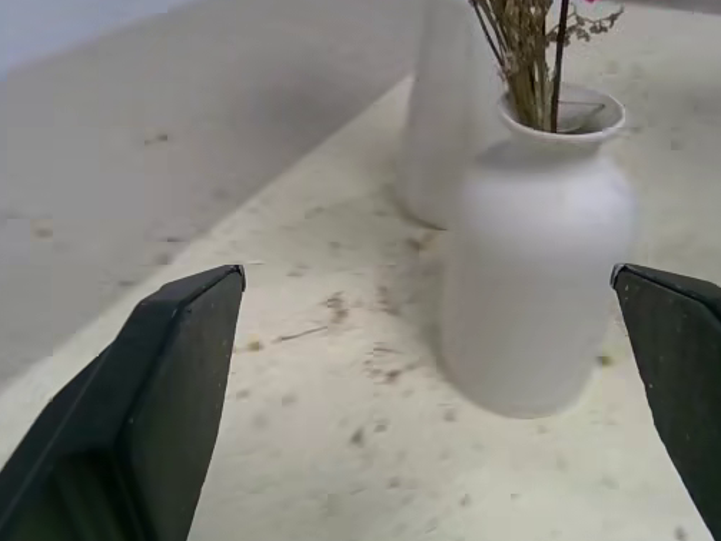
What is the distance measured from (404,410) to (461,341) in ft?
0.14

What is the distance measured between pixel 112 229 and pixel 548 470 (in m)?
0.30

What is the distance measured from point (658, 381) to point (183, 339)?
74 millimetres

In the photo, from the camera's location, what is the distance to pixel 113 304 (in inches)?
12.70

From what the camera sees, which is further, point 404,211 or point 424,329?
point 404,211

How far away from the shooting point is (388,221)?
1.205ft

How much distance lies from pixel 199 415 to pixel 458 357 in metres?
0.19

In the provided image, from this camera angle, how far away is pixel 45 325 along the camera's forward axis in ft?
1.02

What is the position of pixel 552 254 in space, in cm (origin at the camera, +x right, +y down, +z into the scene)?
(7.1, -0.6, 20.5)

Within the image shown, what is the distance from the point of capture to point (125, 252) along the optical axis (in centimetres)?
35.5

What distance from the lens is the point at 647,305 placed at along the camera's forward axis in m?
0.09

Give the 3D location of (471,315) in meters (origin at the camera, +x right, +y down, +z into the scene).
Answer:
(0.047, 0.019, 0.237)

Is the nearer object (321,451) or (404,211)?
(321,451)

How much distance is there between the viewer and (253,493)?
0.780 feet

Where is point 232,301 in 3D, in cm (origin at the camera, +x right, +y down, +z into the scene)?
(-2.3, 0.5, 10.1)

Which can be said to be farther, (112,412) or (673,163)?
(673,163)

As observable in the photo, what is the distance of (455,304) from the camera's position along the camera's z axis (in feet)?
0.80

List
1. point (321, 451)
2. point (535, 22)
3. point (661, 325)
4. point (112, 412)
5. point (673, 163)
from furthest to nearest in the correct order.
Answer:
point (673, 163)
point (321, 451)
point (535, 22)
point (661, 325)
point (112, 412)

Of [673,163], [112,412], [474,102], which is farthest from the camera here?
[673,163]

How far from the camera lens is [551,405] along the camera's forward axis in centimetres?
25.6

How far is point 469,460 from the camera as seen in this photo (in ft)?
0.80

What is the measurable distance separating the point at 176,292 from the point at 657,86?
1.748ft

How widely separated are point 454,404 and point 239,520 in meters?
0.10
